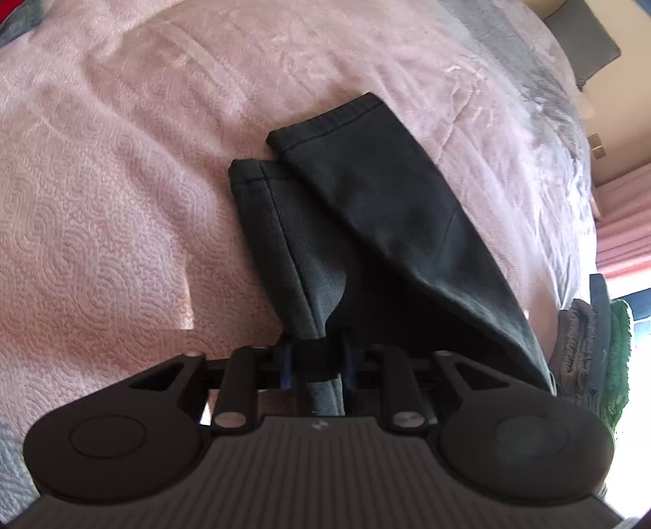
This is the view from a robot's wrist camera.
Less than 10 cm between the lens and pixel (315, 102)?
no
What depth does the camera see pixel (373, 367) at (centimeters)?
9 cm
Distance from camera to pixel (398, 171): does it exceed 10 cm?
yes
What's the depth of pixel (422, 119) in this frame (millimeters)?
311 mm
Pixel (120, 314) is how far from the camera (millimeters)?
119 mm
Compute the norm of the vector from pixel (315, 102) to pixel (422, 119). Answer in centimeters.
15 cm
